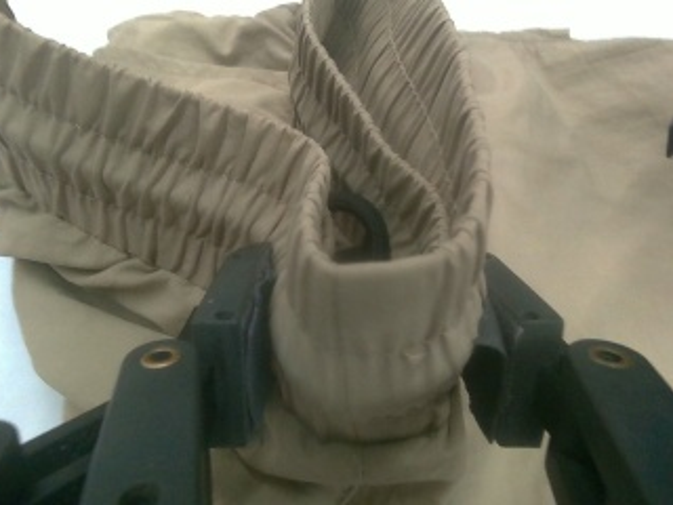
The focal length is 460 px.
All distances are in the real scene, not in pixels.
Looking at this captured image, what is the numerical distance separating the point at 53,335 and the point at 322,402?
9.7 centimetres

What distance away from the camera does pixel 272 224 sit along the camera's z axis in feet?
0.351

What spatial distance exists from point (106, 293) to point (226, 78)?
11.0 cm

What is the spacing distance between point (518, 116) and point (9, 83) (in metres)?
0.204

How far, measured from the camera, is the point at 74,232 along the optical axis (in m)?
0.142

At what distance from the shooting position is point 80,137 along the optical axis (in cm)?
11.6

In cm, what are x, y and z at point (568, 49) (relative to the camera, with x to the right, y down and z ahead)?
(12.7, -11.2, 25.6)

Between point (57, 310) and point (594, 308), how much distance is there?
20.4 cm

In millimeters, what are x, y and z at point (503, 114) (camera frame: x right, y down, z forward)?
(79, -65, 219)

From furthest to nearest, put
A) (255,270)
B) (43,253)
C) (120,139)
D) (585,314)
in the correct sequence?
1. (585,314)
2. (43,253)
3. (120,139)
4. (255,270)

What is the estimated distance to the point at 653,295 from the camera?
0.206 m

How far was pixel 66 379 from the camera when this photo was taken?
0.120 m

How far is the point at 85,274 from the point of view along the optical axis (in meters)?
0.139

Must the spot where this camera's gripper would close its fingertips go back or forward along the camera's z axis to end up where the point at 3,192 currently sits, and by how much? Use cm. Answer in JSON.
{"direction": "forward", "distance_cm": 3.3}

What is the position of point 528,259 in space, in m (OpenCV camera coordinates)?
(0.081, 0.003, 0.198)

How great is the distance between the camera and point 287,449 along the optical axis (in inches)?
3.61

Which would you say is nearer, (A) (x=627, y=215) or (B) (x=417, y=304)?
(B) (x=417, y=304)

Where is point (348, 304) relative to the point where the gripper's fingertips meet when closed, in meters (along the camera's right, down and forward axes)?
(-0.002, 0.000, -0.044)

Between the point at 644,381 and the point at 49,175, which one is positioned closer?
the point at 644,381

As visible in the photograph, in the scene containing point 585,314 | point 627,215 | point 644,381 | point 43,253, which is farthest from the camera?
point 627,215

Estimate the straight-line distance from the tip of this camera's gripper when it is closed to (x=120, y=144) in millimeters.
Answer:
69

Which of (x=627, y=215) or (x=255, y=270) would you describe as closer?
(x=255, y=270)

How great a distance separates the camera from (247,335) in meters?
0.075

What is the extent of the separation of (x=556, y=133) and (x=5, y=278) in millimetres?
253

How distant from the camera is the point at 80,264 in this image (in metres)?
0.136

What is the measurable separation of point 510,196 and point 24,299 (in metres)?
0.192

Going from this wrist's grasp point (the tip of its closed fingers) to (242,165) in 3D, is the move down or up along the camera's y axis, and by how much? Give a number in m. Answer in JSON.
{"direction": "up", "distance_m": 0.028}
